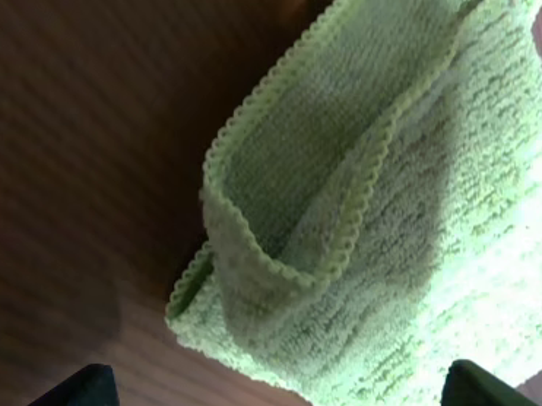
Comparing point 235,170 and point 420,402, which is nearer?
point 235,170

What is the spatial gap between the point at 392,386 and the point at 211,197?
8.0 centimetres

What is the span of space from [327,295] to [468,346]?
5.6 cm

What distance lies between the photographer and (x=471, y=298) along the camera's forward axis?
0.13m

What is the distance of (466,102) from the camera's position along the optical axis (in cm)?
10.6

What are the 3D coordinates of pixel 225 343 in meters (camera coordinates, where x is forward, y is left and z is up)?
(0.112, 0.011, -0.034)

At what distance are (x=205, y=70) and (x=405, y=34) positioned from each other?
0.04m

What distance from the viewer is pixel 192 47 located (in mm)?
104

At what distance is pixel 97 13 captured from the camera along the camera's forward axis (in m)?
0.09

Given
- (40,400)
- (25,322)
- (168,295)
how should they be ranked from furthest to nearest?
1. (168,295)
2. (25,322)
3. (40,400)

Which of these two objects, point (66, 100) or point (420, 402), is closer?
point (66, 100)

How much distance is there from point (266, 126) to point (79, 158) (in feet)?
0.12

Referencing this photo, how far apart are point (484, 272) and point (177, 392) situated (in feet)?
0.29

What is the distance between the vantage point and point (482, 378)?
0.08m

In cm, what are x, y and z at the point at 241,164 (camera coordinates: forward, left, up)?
(9.8, 0.6, 0.8)

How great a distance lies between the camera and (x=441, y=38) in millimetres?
103

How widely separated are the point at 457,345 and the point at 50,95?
0.12 meters

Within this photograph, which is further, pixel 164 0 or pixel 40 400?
pixel 164 0

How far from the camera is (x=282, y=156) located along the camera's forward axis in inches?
4.00

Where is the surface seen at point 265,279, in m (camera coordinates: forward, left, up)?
(0.087, 0.001, -0.014)

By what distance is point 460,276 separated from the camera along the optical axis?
0.12 m

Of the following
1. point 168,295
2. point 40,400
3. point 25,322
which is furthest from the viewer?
point 168,295

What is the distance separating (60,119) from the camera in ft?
0.29
